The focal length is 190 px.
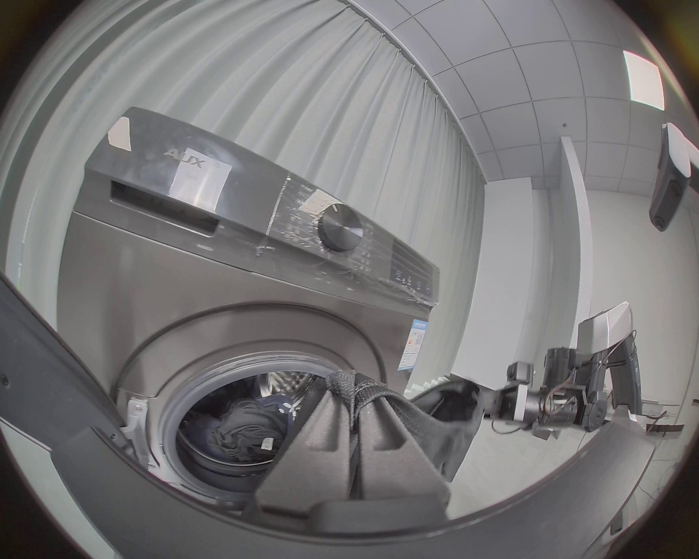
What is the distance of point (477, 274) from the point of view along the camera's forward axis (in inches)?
87.03

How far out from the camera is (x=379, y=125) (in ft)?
3.185

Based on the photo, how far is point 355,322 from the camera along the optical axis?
27.3 cm

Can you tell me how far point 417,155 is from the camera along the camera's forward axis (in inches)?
47.55

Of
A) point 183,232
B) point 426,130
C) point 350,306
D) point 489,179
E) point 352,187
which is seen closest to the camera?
point 183,232

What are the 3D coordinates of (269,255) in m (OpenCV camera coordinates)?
(-0.081, -0.025, 0.187)

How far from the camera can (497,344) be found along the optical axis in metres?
1.842

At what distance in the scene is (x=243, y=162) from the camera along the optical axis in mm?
161

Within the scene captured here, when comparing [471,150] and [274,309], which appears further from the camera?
[471,150]

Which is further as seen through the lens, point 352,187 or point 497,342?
point 497,342

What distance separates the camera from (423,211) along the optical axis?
1300 mm

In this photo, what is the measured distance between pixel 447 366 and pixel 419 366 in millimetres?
759

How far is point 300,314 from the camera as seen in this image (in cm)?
22.6

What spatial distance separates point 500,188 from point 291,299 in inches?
132.20

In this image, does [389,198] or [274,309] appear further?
[389,198]

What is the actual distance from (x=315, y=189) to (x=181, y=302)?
19.2cm

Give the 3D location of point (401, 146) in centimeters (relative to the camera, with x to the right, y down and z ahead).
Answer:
(36.9, -90.8, 109.8)

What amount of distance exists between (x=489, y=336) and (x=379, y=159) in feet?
7.530

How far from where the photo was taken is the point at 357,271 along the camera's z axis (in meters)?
0.251

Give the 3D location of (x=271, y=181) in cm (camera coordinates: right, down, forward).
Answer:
(-8.2, -10.5, 18.1)

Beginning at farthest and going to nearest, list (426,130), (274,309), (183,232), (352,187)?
(426,130) → (352,187) → (274,309) → (183,232)

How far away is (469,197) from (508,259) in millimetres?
955

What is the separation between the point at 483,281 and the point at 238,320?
8.919ft
